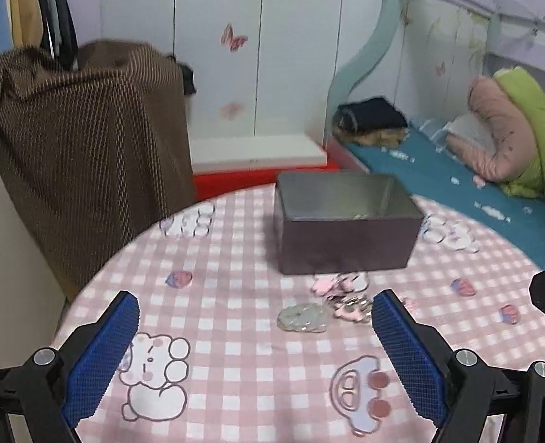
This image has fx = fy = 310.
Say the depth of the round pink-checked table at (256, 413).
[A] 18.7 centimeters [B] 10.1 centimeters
A
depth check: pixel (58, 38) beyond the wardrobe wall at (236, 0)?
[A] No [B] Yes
A
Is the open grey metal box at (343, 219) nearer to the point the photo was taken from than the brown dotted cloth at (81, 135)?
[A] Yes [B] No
A
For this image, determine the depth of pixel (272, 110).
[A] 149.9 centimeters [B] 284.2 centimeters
A
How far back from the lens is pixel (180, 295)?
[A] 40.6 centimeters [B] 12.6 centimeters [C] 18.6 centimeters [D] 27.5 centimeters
D
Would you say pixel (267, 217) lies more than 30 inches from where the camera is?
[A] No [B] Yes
A
